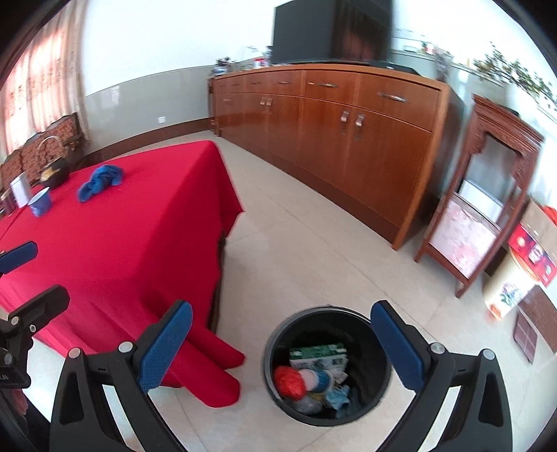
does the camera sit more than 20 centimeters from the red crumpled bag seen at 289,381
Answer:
yes
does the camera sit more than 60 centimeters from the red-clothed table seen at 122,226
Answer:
no
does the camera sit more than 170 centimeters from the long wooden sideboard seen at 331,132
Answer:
no
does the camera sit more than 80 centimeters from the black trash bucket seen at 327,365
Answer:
no
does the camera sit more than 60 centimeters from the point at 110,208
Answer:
no
